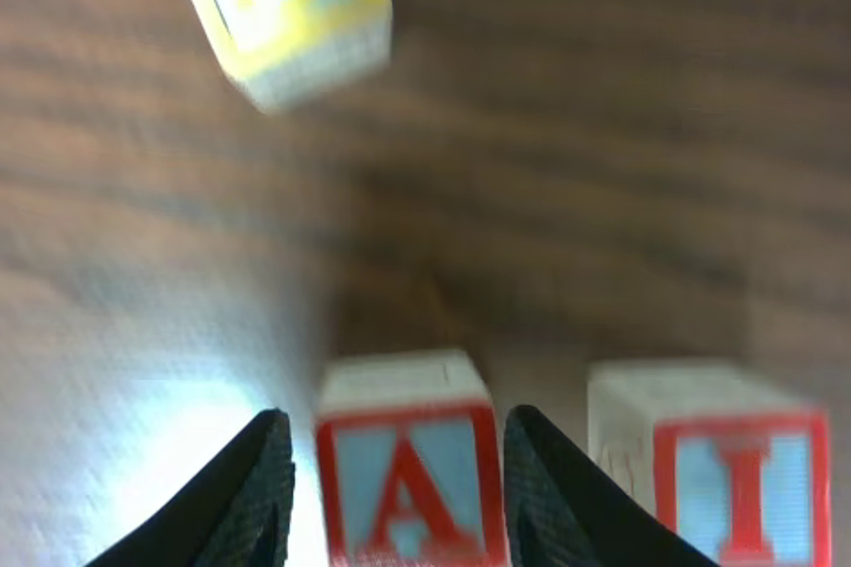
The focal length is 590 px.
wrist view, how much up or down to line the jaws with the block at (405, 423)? 0.5cm up
